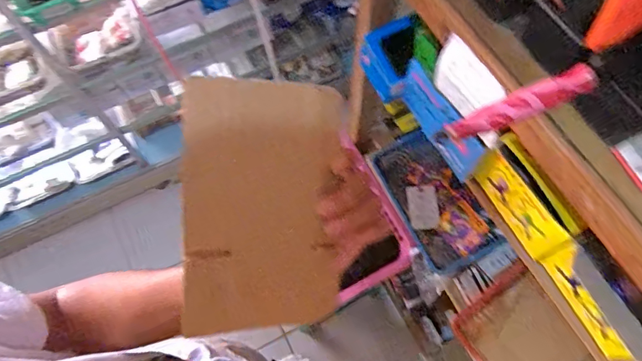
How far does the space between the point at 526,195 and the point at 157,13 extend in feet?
3.28

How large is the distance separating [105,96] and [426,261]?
1.02 m

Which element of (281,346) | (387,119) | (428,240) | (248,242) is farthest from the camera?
(281,346)

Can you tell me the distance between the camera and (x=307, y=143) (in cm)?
31.0

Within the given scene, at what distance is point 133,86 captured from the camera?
4.279ft

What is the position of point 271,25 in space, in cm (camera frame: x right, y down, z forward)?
(-15.1, -47.3, 133.2)

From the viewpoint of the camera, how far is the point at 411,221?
2.986 ft

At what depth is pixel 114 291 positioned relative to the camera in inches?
15.93

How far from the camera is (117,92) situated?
4.226 feet

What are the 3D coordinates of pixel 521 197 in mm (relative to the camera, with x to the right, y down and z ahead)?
(274, 24, 595)

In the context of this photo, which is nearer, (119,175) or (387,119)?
(387,119)

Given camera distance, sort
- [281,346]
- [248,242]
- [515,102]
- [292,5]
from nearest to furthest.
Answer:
1. [248,242]
2. [515,102]
3. [292,5]
4. [281,346]

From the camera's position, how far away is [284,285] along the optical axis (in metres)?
0.31

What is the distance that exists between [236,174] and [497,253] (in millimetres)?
671

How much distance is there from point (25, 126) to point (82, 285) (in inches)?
43.50

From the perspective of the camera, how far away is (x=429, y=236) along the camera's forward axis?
907 mm

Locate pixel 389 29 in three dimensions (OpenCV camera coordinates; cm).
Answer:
(11.1, -24.6, 71.0)

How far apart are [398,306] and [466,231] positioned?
0.52 metres

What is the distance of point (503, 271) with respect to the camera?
0.82m

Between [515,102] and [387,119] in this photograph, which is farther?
[387,119]

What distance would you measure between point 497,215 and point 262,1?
2.895 ft

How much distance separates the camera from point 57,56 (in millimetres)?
1067

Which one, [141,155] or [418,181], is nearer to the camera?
[418,181]
